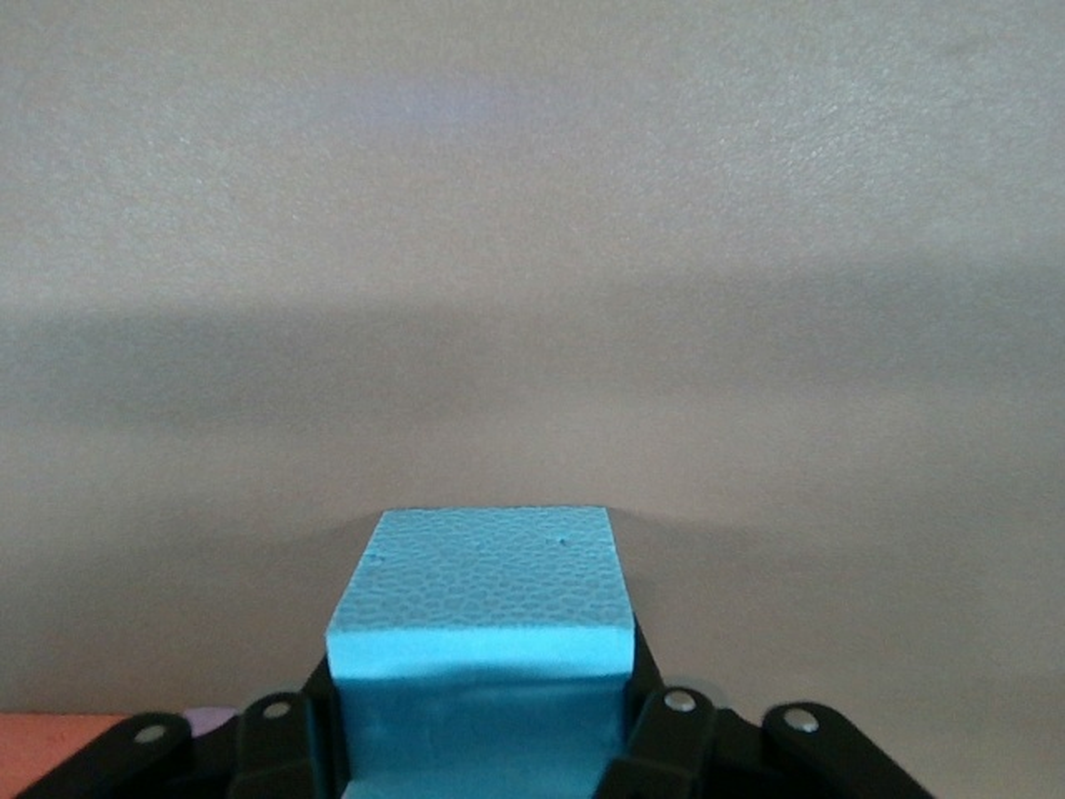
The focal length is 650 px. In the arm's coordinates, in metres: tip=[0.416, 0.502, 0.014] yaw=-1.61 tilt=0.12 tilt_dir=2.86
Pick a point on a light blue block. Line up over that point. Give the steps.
Light blue block: pixel (485, 590)
Going straight down, the gripper lands at: (494, 636)
Gap right in the image: about 0.001 m
Gap up in the image: about 0.028 m
Image right, in the arm's axes = (cos(yaw), sin(yaw)) = (cos(-1.61), sin(-1.61)) = (-0.039, -0.999)
Image up, in the arm's axes = (-sin(yaw), cos(yaw)) = (0.999, -0.039)
Move = gap right * image right + gap up * image up = 0.001 * (-0.039, -0.999) + 0.028 * (0.999, -0.039) = (0.028, -0.002) m
New position = tip + move = (0.416, 0.502) + (0.028, -0.002) = (0.444, 0.500) m
Distance to move = sqrt(0.028^2 + (-0.002)^2) = 0.028 m
Lined up already (within 0.02 m)? 0.028 >= 0.02, so no
